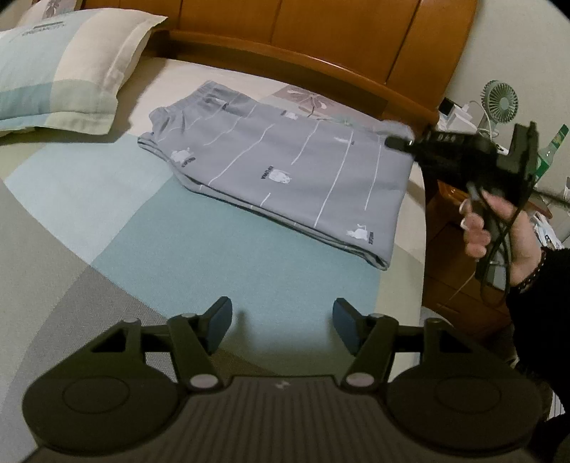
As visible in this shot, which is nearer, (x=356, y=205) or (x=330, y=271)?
(x=330, y=271)

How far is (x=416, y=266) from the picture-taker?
0.882 ft

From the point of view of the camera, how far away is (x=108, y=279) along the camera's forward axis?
18.0 centimetres

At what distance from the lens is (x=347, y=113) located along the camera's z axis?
1.514ft

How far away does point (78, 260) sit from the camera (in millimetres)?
180

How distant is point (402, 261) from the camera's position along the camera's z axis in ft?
0.871

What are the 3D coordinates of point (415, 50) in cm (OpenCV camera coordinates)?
(25.3, -36.6, 36.4)

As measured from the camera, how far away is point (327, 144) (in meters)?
0.321

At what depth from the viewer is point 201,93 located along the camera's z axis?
31.7 cm

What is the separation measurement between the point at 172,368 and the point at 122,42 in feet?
1.540

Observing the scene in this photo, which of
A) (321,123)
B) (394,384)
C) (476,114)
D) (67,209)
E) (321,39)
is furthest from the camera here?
(476,114)

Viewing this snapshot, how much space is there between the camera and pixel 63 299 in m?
0.156

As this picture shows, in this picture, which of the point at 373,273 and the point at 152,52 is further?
the point at 152,52

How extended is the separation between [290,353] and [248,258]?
86 millimetres

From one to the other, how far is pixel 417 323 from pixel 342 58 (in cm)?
48.9

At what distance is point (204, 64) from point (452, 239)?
66.7 cm

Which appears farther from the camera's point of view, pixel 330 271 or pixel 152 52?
pixel 152 52

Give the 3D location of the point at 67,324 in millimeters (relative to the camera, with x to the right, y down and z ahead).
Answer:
(-166, 64, 147)

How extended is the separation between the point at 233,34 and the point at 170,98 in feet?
0.818

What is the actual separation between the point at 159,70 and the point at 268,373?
594 mm

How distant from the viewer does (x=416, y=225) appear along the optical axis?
309 mm

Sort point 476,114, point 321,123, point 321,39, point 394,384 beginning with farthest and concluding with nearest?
point 476,114 > point 321,39 > point 321,123 > point 394,384

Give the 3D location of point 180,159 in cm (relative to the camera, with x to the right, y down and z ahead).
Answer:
(-10.9, -8.6, 25.7)
